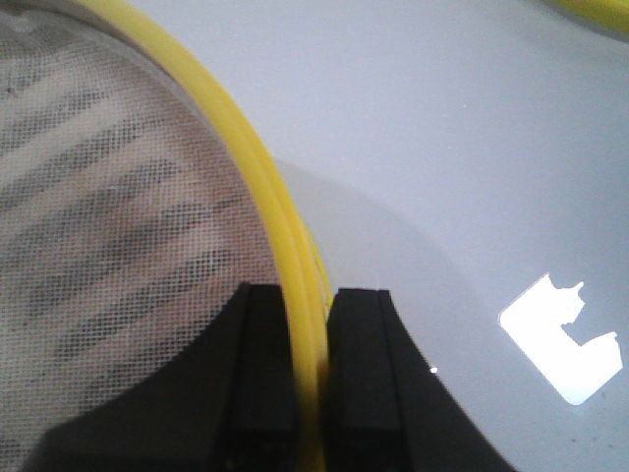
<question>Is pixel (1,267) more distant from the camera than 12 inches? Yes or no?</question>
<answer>No</answer>
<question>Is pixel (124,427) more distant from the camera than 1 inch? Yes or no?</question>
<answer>Yes</answer>
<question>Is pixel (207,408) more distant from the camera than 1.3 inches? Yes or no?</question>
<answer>Yes</answer>
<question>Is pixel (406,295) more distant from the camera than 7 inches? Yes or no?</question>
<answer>Yes</answer>
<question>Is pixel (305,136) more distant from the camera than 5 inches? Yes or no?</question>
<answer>Yes</answer>
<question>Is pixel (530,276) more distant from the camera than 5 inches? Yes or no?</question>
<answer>Yes</answer>
